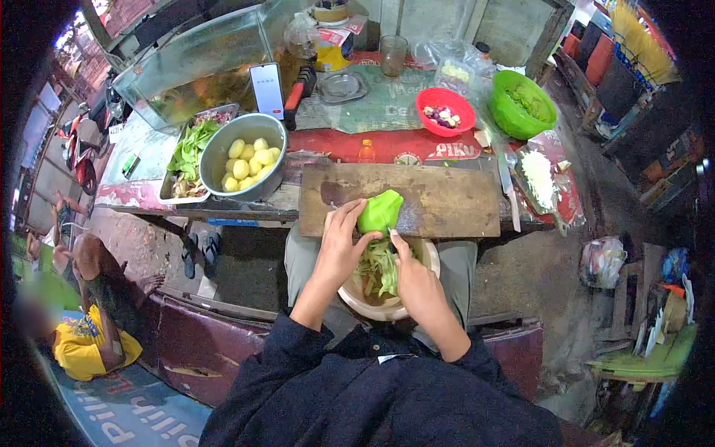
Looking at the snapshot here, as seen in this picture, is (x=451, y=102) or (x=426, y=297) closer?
(x=426, y=297)

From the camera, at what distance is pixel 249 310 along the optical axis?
0.817m

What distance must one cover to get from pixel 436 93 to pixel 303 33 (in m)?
0.391

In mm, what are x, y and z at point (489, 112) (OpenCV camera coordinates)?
(373, -310, 545)

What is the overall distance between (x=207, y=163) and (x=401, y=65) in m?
0.600

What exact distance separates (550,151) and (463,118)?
34.3cm

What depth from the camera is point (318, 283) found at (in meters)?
0.353

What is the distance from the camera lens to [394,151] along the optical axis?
0.516 meters

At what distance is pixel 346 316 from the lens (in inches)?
19.67

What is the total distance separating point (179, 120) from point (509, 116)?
3.390ft

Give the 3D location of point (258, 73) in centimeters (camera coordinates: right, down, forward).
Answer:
(-24.6, -34.1, 42.2)

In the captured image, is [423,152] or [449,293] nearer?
[449,293]

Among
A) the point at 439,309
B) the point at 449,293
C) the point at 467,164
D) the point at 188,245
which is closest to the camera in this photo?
the point at 439,309

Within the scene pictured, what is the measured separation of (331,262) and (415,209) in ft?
0.640

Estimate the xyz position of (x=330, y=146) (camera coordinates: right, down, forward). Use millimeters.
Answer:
(-75, -170, 521)

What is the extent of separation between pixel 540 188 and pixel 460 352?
0.459 meters

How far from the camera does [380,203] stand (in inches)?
16.31

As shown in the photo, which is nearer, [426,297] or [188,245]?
[426,297]

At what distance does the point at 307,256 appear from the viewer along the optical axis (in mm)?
468

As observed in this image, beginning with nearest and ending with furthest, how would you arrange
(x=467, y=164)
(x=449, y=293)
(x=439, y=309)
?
(x=439, y=309) < (x=449, y=293) < (x=467, y=164)

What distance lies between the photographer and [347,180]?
449mm

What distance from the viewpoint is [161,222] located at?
113.0 cm

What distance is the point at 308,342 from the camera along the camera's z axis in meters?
0.364
